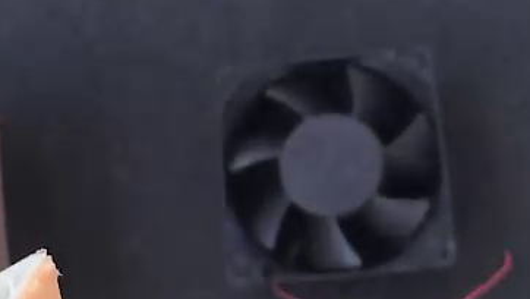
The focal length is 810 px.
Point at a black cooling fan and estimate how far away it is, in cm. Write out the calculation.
Pixel: (337, 191)
Opposite edges: (226, 179), (440, 157)
Apparent span = √((440 − 226)² + (179 − 157)²) = 215 px
Actual span ≈ 8.9 cm
Distance = focal length × actual span / apparent span = 810 × 8.9 / 215 = 33.5 cm
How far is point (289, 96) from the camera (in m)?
0.34
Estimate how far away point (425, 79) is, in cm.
33.6
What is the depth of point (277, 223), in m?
0.33
